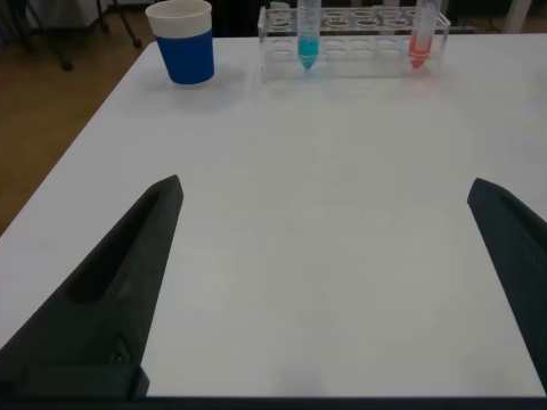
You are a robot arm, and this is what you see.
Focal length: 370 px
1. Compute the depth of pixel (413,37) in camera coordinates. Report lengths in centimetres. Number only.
46.0
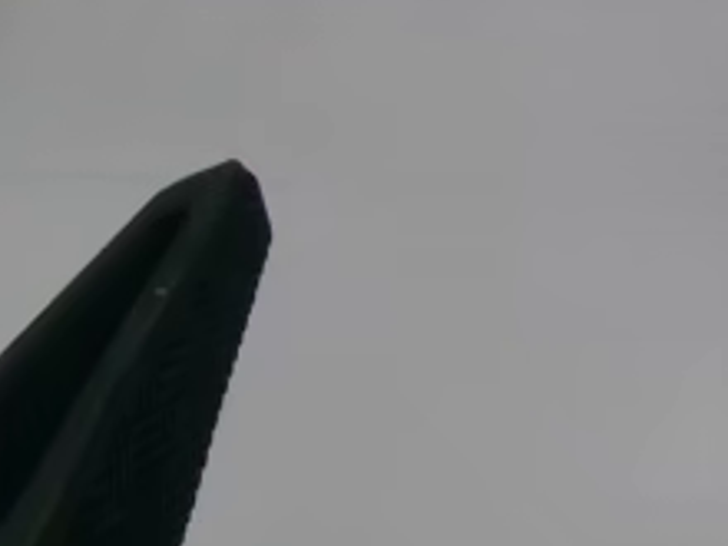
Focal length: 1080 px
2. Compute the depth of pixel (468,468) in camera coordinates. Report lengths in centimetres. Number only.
26.4
